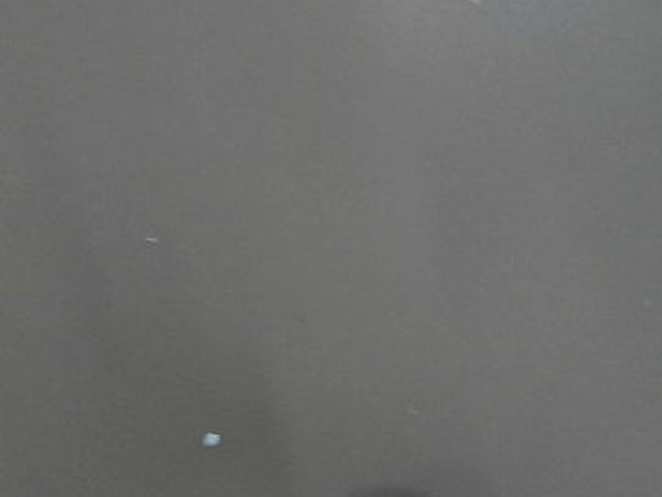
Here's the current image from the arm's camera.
### I'd like the distance from the camera to the surface at (492, 334). In m, please.
0.255 m

### How far away from the viewer does the surface at (312, 343) sit (m)?
0.252 m

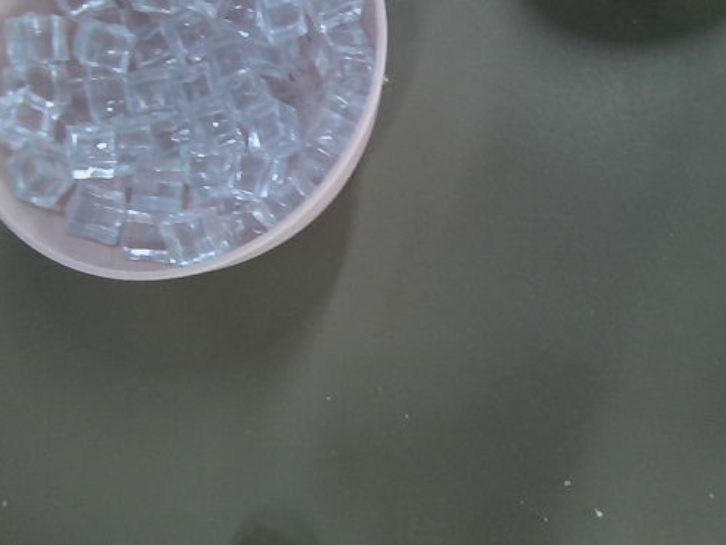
### I'd like the distance from the camera to the surface at (655, 291). In m, please.
0.334 m

### How far away from the viewer does the surface at (65, 322) sit (m)?
0.389 m

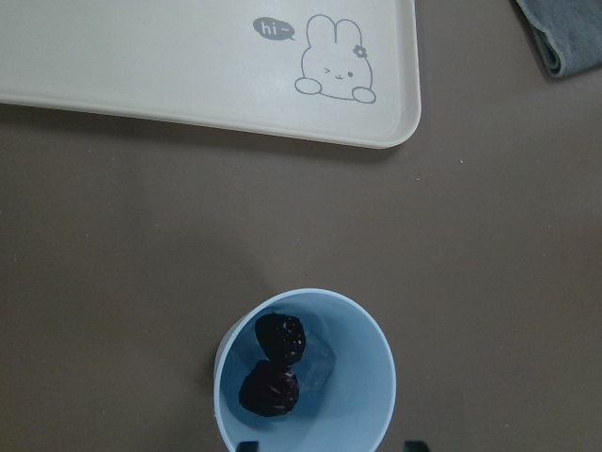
### I'd like the distance from the camera to the surface at (284, 359). In m, please.
0.226 m

### How far away from the viewer does the surface at (165, 420) sit (m)?
0.231 m

